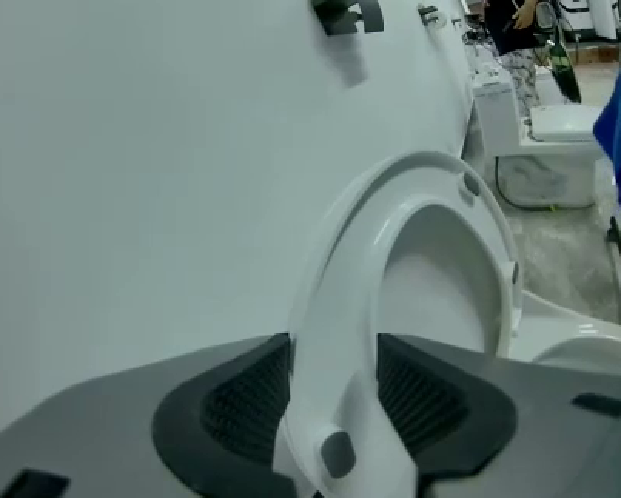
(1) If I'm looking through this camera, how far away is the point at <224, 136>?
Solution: 320 millimeters
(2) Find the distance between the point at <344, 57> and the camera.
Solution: 469 millimeters
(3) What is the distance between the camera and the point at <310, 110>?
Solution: 421 millimeters
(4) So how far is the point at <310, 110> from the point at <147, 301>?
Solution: 433 millimeters
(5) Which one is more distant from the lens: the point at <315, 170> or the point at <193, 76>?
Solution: the point at <315, 170>
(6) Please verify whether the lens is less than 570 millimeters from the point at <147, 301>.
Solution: yes
